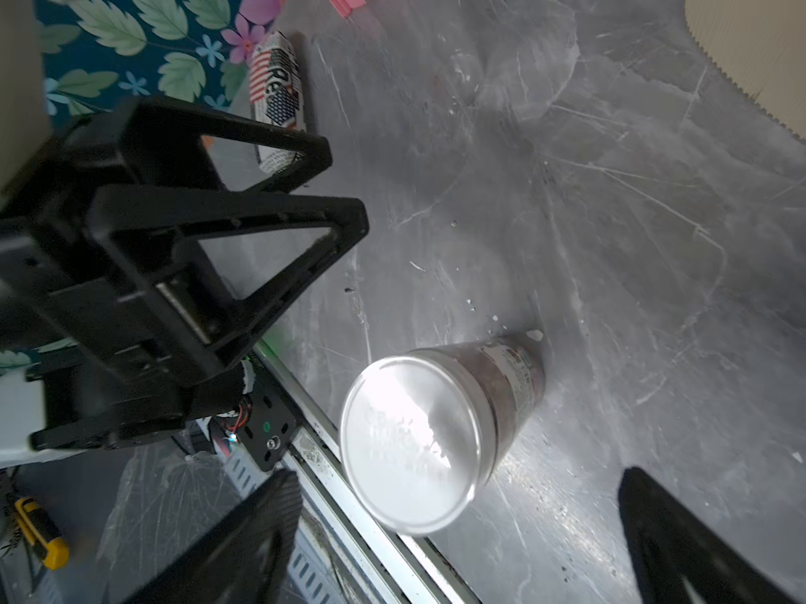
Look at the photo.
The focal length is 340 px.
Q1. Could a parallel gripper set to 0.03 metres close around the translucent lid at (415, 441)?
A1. no

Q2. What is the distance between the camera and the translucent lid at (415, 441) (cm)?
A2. 12.8

